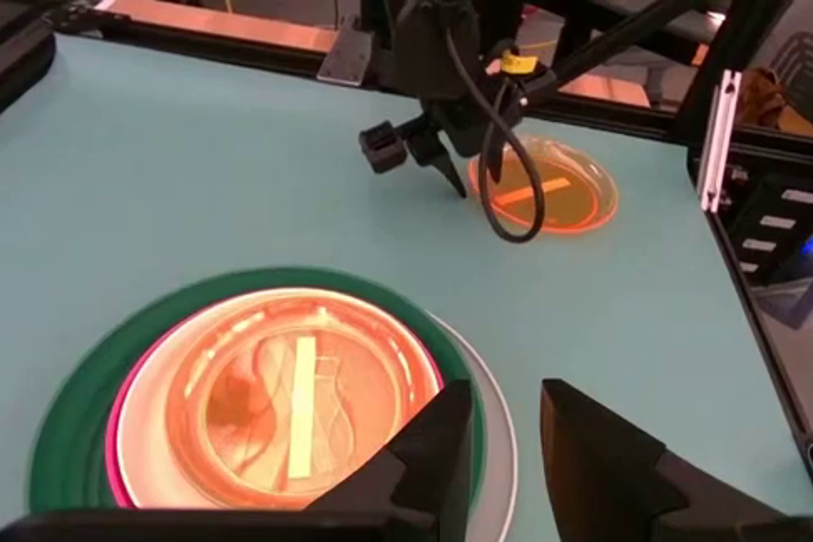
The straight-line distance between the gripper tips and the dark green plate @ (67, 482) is 28.0 centimeters.
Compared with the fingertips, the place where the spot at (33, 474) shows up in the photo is lower.
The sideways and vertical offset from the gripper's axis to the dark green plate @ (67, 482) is 21.2 centimeters left and 12.6 centimeters down.
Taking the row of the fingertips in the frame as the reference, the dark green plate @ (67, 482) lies below it.
